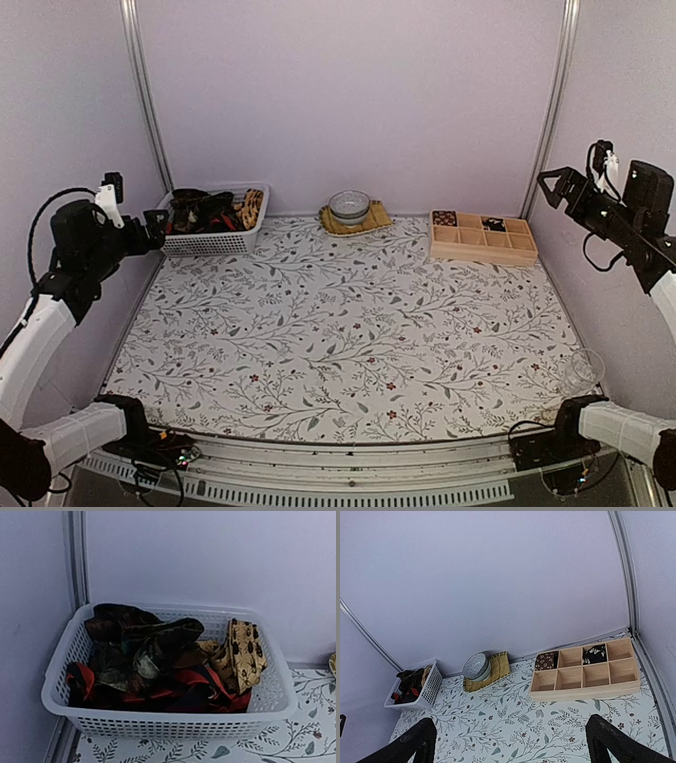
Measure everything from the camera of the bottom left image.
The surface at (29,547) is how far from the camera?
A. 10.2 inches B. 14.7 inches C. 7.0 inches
B
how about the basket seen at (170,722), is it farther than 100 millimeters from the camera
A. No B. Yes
B
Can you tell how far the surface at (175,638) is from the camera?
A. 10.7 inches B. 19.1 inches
B
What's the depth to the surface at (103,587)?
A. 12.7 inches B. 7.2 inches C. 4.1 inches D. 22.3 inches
D
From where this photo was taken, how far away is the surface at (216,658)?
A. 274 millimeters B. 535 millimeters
B
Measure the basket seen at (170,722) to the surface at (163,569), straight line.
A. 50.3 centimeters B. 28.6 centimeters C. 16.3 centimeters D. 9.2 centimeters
B
